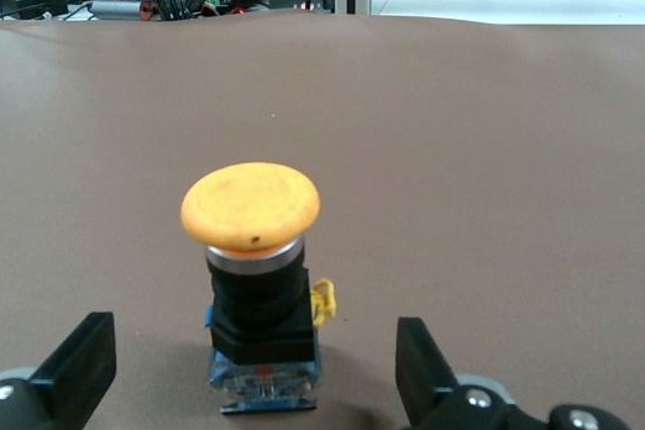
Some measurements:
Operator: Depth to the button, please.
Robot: 12.7 centimetres
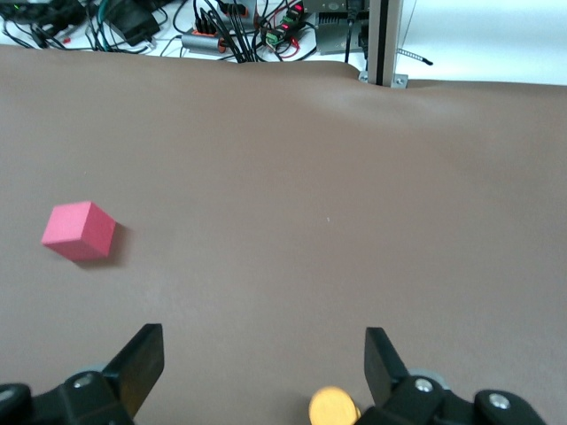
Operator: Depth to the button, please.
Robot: 28.2 centimetres
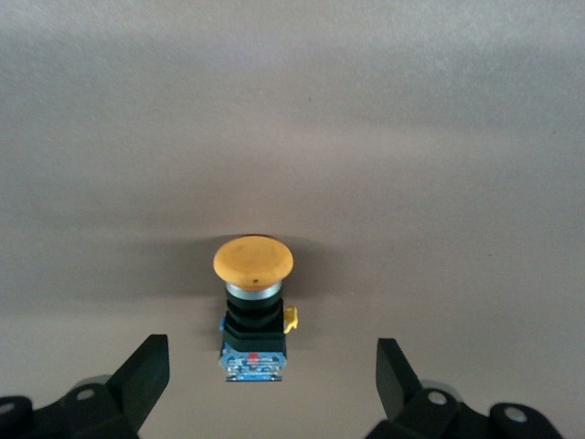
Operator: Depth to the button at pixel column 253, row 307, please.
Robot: 17.7 centimetres
